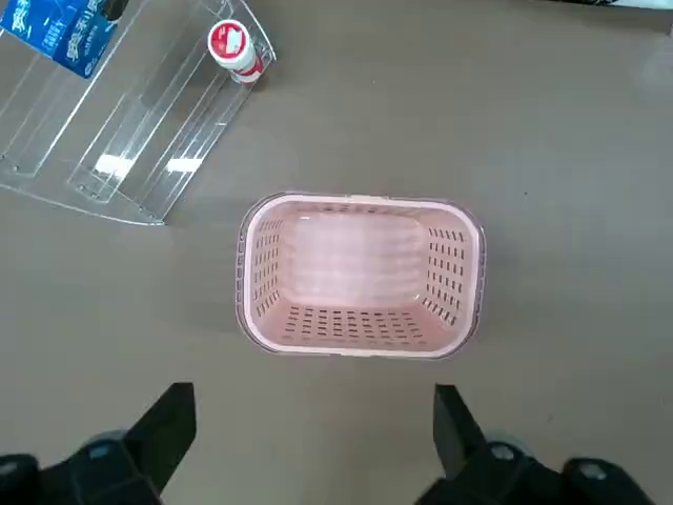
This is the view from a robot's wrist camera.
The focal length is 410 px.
Prompt: How wide does the hand have to open to take the small red-and-white bottle? (Unit: cm) A rough figure will do. Use a full sentence.
Response: The span of the small red-and-white bottle from edge to edge is 5 cm.

Prompt: Measure longest side of the small red-and-white bottle. (Unit: cm) A rough figure will do. Use a full sentence.
Response: At its longest, the small red-and-white bottle measures roughly 9 cm.

Prompt: What's the camera depth reading for the small red-and-white bottle? (Unit: cm) A rough figure will do. Use a full sentence.
Response: Along the camera's viewing axis, the small red-and-white bottle is 51 cm out.

